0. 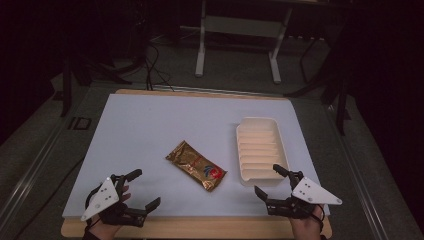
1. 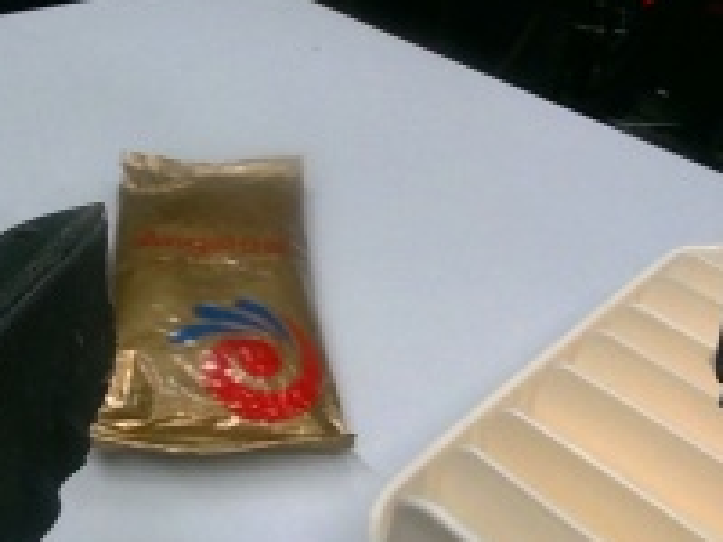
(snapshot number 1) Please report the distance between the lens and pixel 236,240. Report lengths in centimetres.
34.7cm.

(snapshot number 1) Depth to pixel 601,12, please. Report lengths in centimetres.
181.1cm.

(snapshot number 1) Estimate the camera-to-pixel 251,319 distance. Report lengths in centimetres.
30.8cm.

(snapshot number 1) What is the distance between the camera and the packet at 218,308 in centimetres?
30.9cm.

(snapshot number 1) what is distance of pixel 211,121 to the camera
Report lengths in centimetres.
48.9cm.

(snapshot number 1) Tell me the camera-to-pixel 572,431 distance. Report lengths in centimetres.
24.5cm.

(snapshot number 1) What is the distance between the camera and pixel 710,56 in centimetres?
197.4cm.

